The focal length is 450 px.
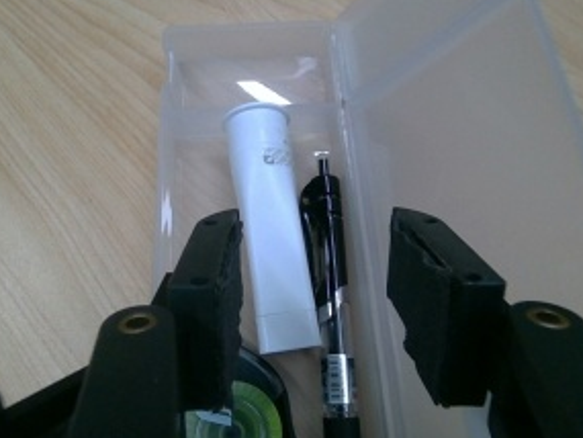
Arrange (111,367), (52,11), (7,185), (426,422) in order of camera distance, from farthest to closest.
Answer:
(52,11) → (7,185) → (426,422) → (111,367)

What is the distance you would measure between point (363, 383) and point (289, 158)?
0.084 metres

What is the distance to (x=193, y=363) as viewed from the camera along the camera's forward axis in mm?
74

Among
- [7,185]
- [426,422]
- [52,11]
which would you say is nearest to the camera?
[426,422]

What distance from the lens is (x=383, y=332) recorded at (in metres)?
0.164

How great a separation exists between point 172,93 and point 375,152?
0.303ft

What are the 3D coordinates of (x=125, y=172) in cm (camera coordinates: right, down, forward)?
(-6.8, -1.9, 18.1)

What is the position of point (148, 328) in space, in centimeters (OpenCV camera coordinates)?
(-2.2, 1.7, 6.7)

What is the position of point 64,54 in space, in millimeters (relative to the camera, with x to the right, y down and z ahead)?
(-105, -76, 200)

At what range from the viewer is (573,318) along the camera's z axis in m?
0.069

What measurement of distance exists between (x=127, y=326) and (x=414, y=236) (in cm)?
5.6

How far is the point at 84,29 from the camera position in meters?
0.206

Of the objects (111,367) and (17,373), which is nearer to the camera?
(111,367)

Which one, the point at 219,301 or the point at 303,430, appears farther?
the point at 303,430

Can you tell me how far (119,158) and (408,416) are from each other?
14.8 cm

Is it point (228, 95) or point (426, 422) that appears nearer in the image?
point (426, 422)

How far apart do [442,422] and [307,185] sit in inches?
3.71

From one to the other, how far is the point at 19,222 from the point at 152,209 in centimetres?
5.2

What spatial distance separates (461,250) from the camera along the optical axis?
82 millimetres

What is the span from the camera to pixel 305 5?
216 millimetres

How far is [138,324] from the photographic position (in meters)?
0.069

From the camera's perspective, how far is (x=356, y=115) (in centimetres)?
19.4

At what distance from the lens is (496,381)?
72mm
